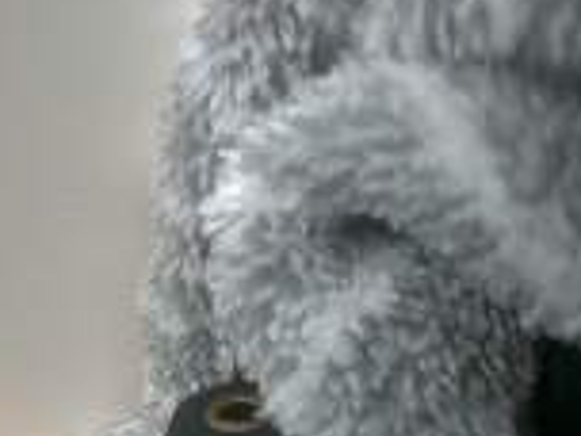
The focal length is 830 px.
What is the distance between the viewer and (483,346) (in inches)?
2.91

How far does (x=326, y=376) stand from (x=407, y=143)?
0.02 meters

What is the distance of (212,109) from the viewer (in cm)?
8.4

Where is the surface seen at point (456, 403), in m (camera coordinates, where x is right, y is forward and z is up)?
(0.014, 0.071, -0.016)

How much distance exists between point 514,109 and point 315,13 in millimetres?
21

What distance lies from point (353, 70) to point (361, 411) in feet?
0.10

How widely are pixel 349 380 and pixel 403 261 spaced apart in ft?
0.04

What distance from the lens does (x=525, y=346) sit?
3.00 inches

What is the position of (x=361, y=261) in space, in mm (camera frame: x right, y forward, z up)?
(7, 77, -4)

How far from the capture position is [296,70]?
8.0 centimetres

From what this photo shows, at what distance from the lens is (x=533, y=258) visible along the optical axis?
71mm

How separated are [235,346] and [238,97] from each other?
0.080 ft

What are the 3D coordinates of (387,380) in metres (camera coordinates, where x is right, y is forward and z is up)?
(0.008, 0.071, -0.014)

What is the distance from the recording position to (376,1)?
7.4 cm

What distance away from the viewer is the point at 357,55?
0.251ft

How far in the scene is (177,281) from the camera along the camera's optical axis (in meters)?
0.09

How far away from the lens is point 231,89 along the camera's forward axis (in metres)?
0.08
